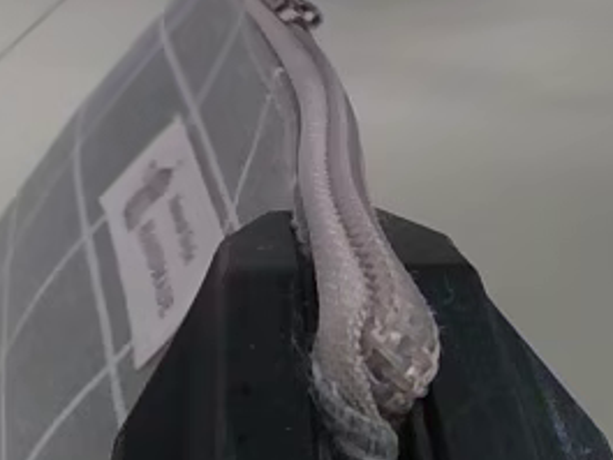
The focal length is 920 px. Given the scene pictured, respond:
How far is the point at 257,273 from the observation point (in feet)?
0.246

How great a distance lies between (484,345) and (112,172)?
0.388 feet

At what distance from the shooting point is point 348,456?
0.209ft

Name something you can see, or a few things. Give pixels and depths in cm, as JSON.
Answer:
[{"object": "small white label", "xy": [163, 234], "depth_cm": 14.6}]

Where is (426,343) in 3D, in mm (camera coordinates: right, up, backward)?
(8, -8, -67)

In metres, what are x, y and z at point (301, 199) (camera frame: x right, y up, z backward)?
(-0.001, 0.003, -0.083)

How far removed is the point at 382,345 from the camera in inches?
2.63

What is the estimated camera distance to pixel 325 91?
0.339ft

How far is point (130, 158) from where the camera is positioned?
0.169 metres

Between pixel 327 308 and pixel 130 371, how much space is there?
7.7 centimetres

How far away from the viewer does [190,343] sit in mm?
69

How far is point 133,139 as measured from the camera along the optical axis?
17.1 centimetres

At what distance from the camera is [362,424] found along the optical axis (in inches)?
2.52
